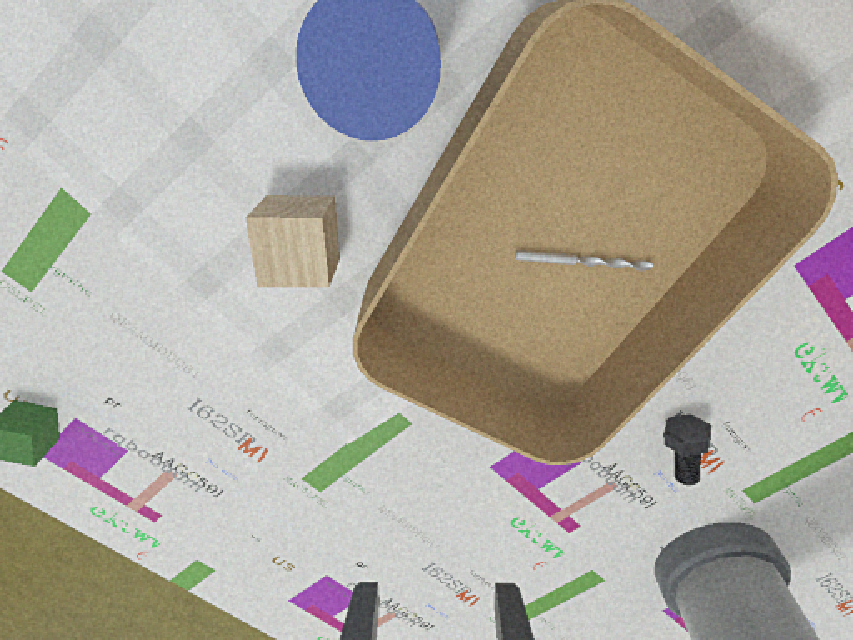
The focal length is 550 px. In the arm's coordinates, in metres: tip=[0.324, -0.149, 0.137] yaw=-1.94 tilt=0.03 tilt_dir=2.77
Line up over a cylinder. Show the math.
Cylinder: pixel (369, 65)
Going straight down, the gripper lands at: (435, 205)
Offset right in the image ≈ -0.021 m
Offset up in the image ≈ 0.070 m
Image right, in the arm's axes = (cos(yaw), sin(yaw)) = (cos(-1.94), sin(-1.94)) = (-0.361, -0.933)
Image up, in the arm's axes = (-sin(yaw), cos(yaw)) = (0.933, -0.361)
Move = offset right · image right + offset up · image up = -0.021 · (-0.361, -0.933) + 0.070 · (0.933, -0.361) = (0.073, -0.006) m
Goal = tip + move = (0.324, -0.149) + (0.073, -0.006) = (0.397, -0.155) m
Distance to move = √(0.073² + (-0.006)²) = 0.073 m
Lined up before the move (within 0.02 m)? 0.073 ≥ 0.02, so no
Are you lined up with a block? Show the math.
Block: pixel (294, 240)
Going straight down, the gripper lands at: (435, 205)
Offset right in the image ≈ -0.065 m
Offset up in the image ≈ -0.006 m
Image right, in the arm's axes = (cos(yaw), sin(yaw)) = (cos(-1.94), sin(-1.94)) = (-0.361, -0.933)
Image up, in the arm's axes = (-sin(yaw), cos(yaw)) = (0.933, -0.361)
Move = offset right · image right + offset up · image up = -0.065 · (-0.361, -0.933) + (-0.006) · (0.933, -0.361) = (0.018, 0.063) m
Goal = tip + move = (0.324, -0.149) + (0.018, 0.063) = (0.342, -0.086) m
Distance to move = √(0.018² + 0.063²) = 0.066 m
Lined up (within 0.02 m)? 0.066 ≥ 0.02, so no
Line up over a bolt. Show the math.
Bolt: pixel (687, 445)
Going straight down, the gripper lands at: (435, 205)
Offset right in the image ≈ 0.150 m
Offset up in the image ≈ -0.140 m
Image right, in the arm's axes = (cos(yaw), sin(yaw)) = (cos(-1.94), sin(-1.94)) = (-0.361, -0.933)
Image up, in the arm's axes = (-sin(yaw), cos(yaw)) = (0.933, -0.361)
Move = offset right · image right + offset up · image up = 0.150 · (-0.361, -0.933) + (-0.140) · (0.933, -0.361) = (-0.185, -0.089) m
Goal = tip + move = (0.324, -0.149) + (-0.185, -0.089) = (0.139, -0.238) m
Distance to move = √((-0.185)² + (-0.089)²) = 0.205 m
Lined up before the move (within 0.02 m)? 0.205 ≥ 0.02, so no
